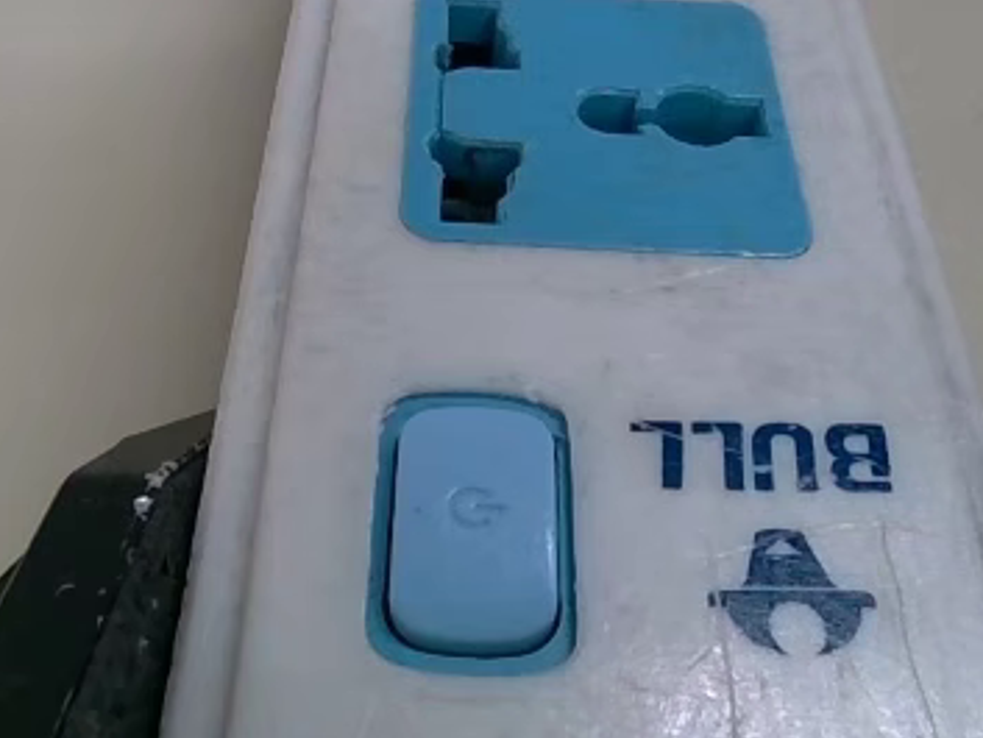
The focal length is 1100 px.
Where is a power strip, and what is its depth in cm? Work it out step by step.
Position in the image: (605, 185)
Edge pixels: (217, 432), (922, 225)
Span in the image = √((922 - 217)² + (432 - 225)²) = 735 px
Actual span ≈ 5.9 cm
Distance from the camera = focal length × actual span / span in the image = 1100 × 5.9 / 735 = 8.8 cm
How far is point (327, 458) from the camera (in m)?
0.074
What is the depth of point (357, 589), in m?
0.069
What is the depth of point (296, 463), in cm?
7.4
